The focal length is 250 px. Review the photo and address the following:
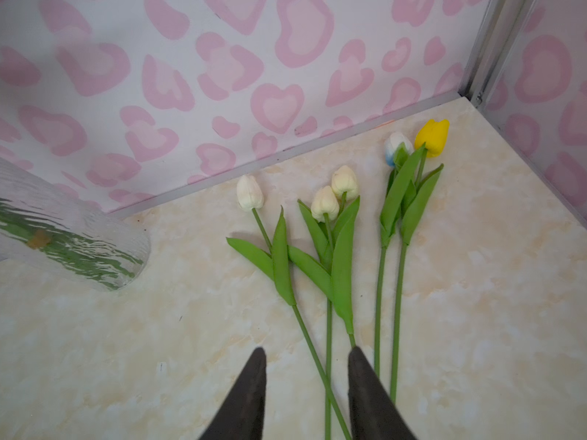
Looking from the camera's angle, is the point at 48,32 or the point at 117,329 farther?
the point at 117,329

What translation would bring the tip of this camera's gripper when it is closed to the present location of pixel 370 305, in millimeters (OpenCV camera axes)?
(77, 32, 158)

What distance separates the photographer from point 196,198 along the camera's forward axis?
375 mm

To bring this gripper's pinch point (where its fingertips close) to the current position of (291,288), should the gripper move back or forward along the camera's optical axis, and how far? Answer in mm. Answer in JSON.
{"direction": "forward", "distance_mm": 173}

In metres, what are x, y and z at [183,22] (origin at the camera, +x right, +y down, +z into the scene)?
(-0.108, -0.184, 0.251)

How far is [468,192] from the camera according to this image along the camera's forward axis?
0.925 feet

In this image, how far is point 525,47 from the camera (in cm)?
29.8

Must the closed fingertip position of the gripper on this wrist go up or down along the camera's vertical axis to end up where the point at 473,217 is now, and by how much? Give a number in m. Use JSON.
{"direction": "up", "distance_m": 0.053}

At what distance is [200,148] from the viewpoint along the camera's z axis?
0.37m

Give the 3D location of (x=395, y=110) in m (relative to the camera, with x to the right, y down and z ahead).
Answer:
(0.165, -0.165, 0.389)

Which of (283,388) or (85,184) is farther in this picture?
(85,184)

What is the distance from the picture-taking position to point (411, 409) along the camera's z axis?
0.21 m

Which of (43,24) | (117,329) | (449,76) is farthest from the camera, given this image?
(449,76)

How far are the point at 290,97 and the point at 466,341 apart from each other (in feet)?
1.08

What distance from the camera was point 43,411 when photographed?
28.2 centimetres

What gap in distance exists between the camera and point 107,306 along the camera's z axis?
0.32m

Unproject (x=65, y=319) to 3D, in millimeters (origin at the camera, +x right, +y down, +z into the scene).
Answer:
(-292, 119, 330)

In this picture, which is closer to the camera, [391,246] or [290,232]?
[391,246]

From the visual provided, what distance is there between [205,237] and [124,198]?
0.583 feet

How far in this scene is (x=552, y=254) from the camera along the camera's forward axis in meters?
0.23

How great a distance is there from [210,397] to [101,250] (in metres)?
0.19

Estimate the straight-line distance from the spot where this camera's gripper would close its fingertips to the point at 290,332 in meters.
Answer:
0.17

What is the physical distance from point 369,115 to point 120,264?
399 mm

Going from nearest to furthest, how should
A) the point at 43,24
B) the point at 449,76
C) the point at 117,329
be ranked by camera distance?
the point at 43,24, the point at 117,329, the point at 449,76

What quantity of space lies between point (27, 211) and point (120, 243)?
88 millimetres

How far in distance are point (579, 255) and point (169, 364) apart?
0.43 metres

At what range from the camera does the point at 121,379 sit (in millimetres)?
277
